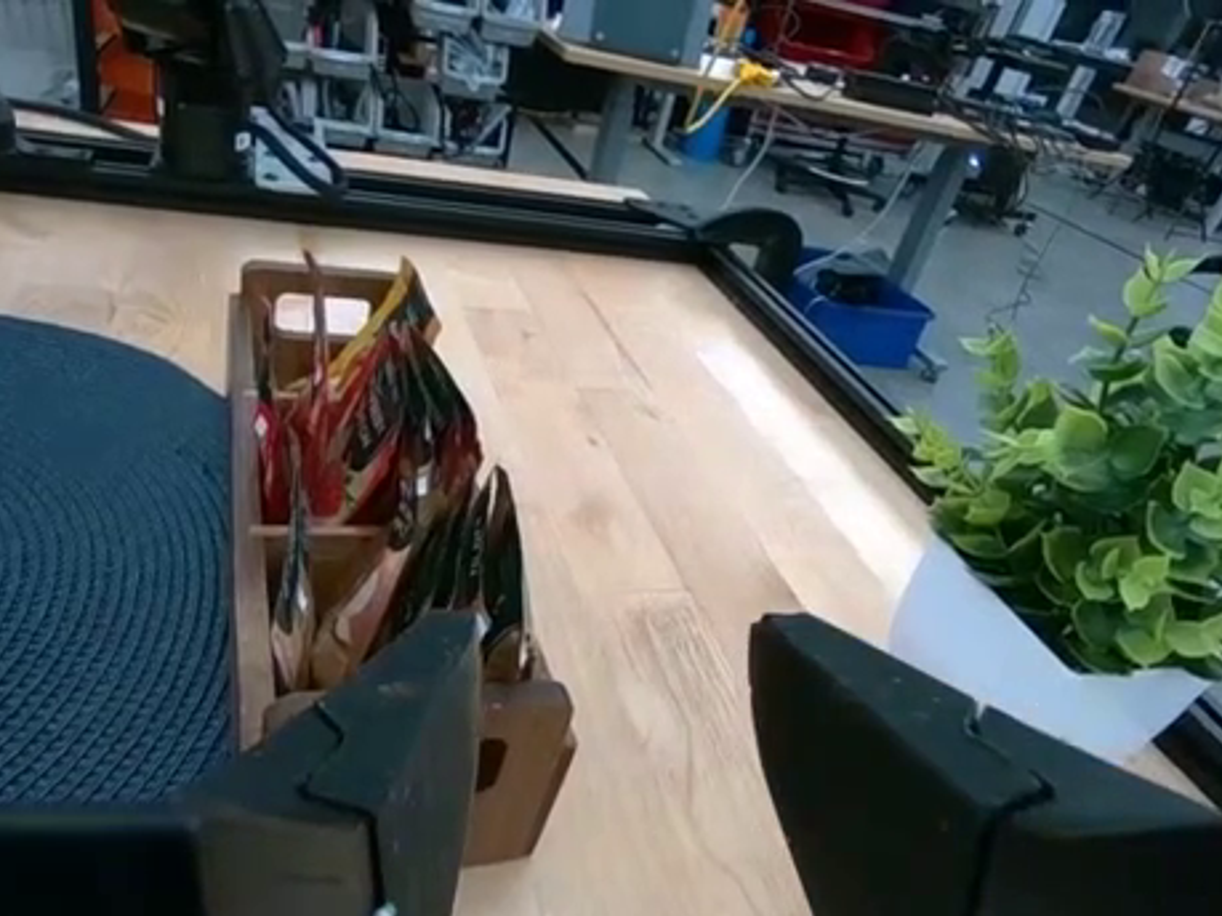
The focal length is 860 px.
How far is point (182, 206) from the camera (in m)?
0.552
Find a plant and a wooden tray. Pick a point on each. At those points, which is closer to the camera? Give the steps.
Plant: pixel (1127, 504), depth ~ 22.0 cm
Wooden tray: pixel (531, 709), depth ~ 19.1 cm
Compare the depths: 19.1 < 22.0
Closer: wooden tray
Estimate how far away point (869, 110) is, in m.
2.298
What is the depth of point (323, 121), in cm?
200.7
